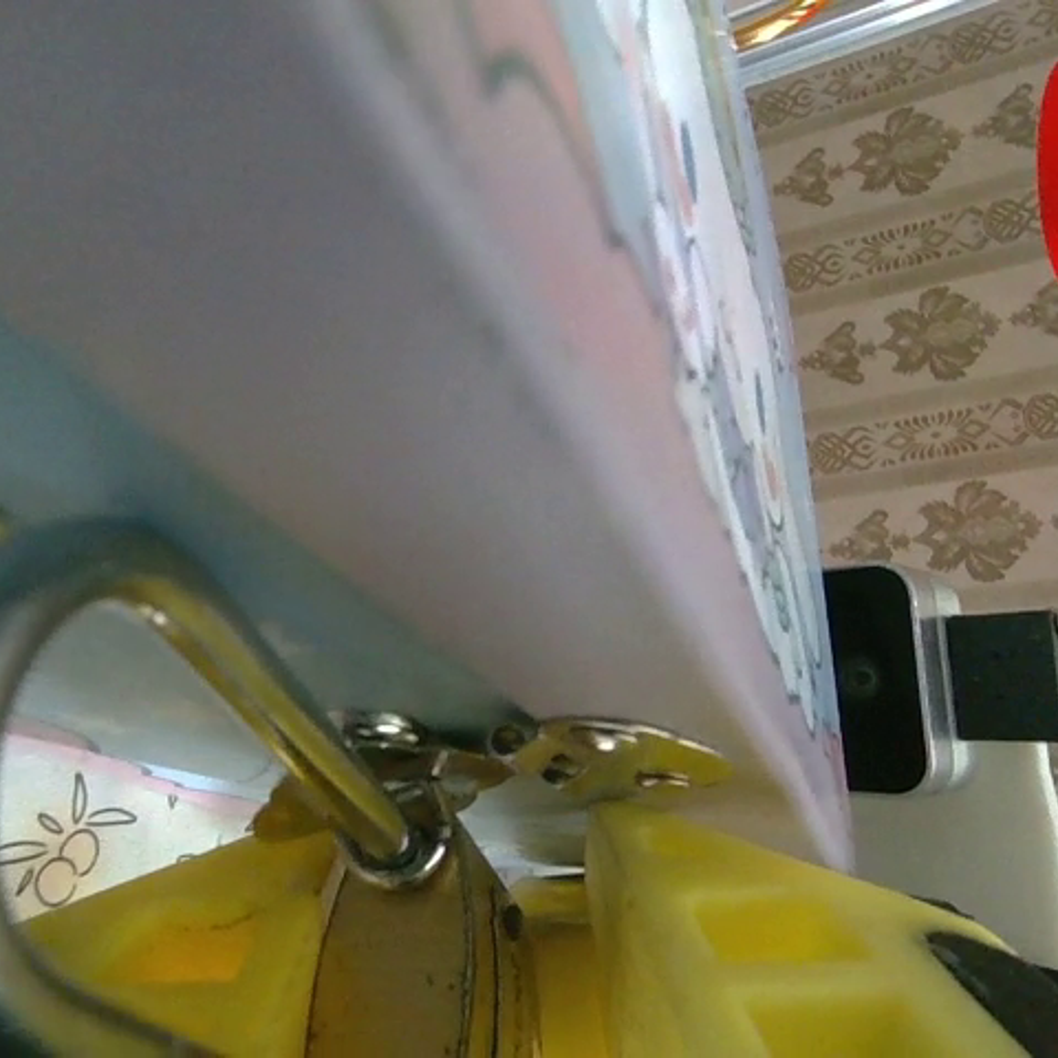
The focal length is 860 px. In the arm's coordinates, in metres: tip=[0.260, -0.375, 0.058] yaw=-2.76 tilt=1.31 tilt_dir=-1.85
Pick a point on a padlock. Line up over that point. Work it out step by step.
Padlock: at (395, 959)
Where the gripper would land: (478, 844)
Gap right in the image ≈ -0.019 m
Gap up in the image ≈ -0.011 m
Image right, in the arm's axes = (cos(yaw), sin(yaw)) = (cos(-2.76), sin(-2.76)) = (-0.928, -0.372)
Image up, in the arm's axes = (-sin(yaw), cos(yaw)) = (0.372, -0.928)
Move = gap right × image right + gap up × image up = -0.019 × (-0.928, -0.372) + (-0.011) × (0.372, -0.928) = (0.014, 0.017) m
New position = tip + move = (0.260, -0.375) + (0.014, 0.017) = (0.274, -0.358) m
Distance to move = √(0.014² + 0.017²) = 0.022 m
Lined up already (within 0.02 m)? 0.022 ≥ 0.02, so no
